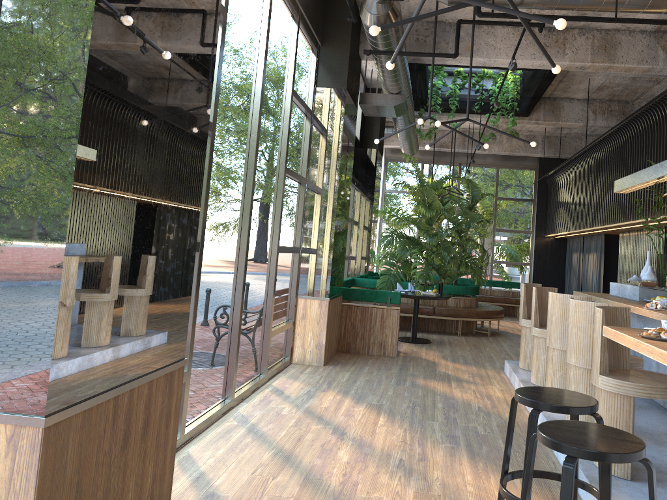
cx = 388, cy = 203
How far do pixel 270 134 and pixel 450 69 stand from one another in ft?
20.7

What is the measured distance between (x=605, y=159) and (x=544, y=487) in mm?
7217

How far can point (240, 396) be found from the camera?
492 centimetres

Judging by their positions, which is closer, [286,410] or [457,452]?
[457,452]

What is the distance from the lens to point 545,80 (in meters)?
8.50

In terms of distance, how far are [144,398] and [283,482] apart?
1.28 meters

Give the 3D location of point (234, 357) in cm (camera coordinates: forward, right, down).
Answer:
(475, -126, 127)

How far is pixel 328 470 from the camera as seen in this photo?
11.7ft

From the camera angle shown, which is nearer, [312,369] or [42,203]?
[42,203]

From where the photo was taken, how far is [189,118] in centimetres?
269

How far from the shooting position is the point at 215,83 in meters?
3.95

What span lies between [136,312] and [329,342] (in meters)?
4.80

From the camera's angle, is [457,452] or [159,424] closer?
[159,424]

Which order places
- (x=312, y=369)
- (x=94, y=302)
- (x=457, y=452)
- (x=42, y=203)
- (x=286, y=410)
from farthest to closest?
(x=312, y=369)
(x=286, y=410)
(x=457, y=452)
(x=94, y=302)
(x=42, y=203)

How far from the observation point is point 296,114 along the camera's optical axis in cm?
641

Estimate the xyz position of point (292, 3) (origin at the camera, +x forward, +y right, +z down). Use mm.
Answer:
(5714, -950, -1979)

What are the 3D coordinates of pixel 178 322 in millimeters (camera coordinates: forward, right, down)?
(2728, -989, 561)

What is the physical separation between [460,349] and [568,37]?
15.2ft

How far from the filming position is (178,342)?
9.00 ft

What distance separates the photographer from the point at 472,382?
6395 mm

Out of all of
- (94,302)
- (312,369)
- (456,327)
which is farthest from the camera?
(456,327)

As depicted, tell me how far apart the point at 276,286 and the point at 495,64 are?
4143 millimetres

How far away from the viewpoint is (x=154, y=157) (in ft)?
7.83
